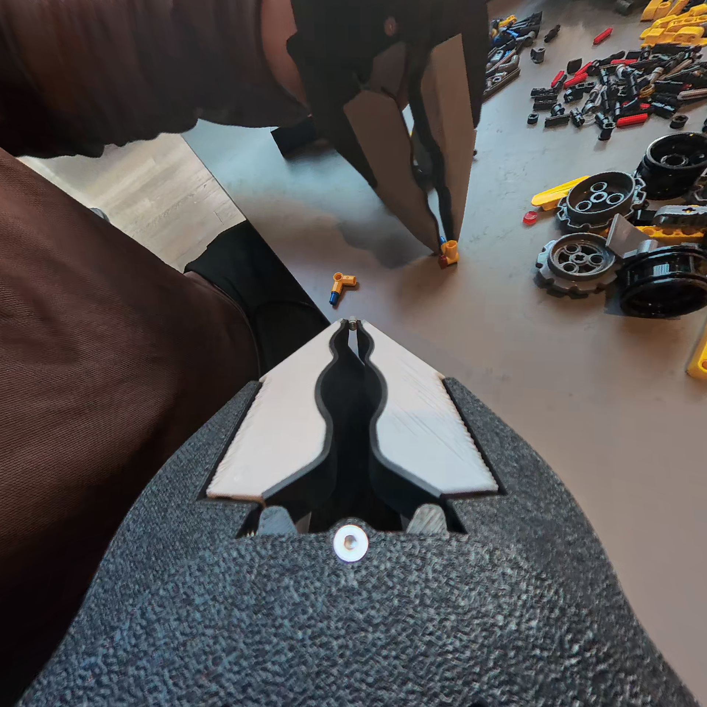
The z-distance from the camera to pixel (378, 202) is 249 mm.
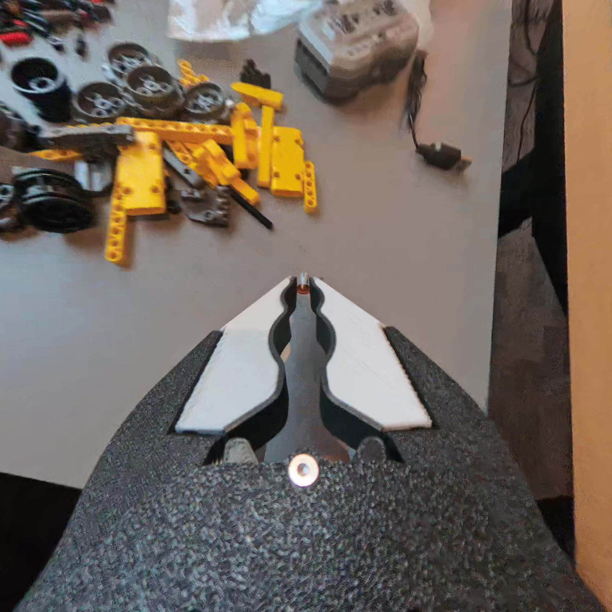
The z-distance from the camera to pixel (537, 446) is 895 mm.
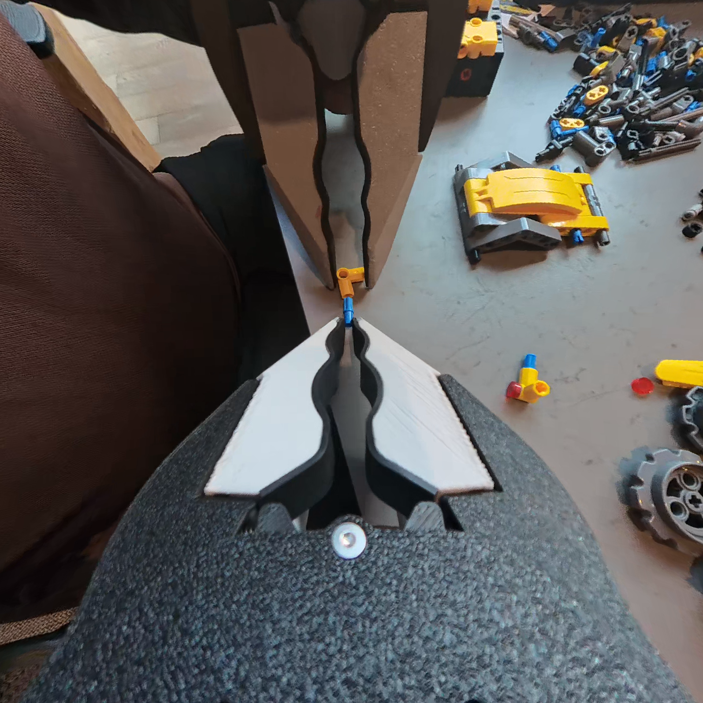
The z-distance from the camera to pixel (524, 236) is 158 mm.
